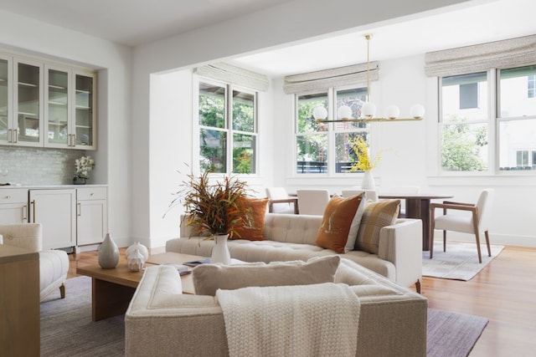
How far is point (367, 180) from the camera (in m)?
5.215
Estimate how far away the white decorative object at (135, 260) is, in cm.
258.4
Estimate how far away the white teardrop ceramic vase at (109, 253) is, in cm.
266.3
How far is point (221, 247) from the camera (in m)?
2.441
